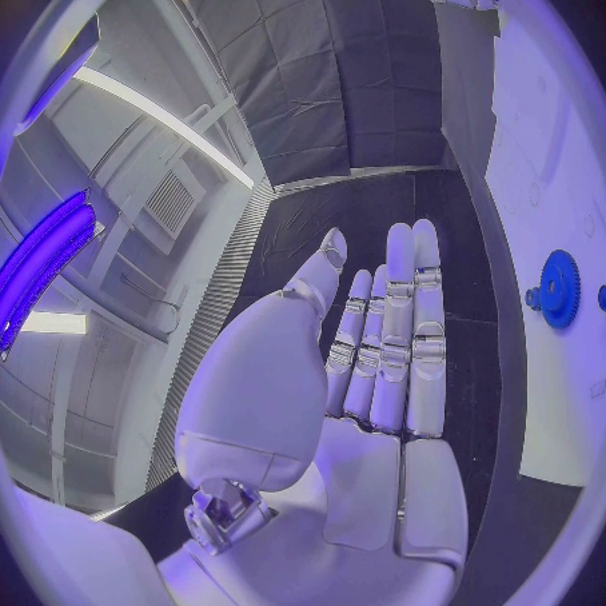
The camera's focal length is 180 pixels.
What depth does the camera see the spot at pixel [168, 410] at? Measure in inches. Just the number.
47.2
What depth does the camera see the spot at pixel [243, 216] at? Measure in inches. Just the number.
71.5
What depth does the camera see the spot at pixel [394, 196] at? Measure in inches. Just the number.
41.2
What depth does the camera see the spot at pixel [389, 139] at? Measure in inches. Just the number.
41.9
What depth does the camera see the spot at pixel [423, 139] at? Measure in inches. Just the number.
37.6
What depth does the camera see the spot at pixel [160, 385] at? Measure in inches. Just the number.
54.2
